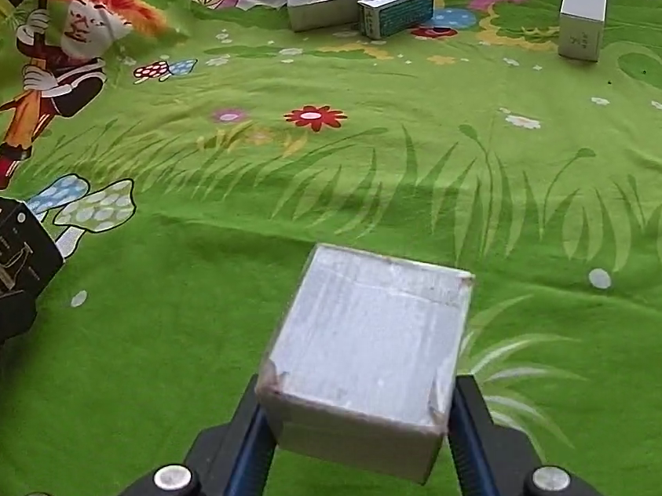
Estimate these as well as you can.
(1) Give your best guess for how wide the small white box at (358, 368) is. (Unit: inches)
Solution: The small white box at (358, 368) is roughly 1.5 inches across.
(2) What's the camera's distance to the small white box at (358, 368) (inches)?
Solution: In this image, the depth of the small white box at (358, 368) is roughly 3.7 inches.
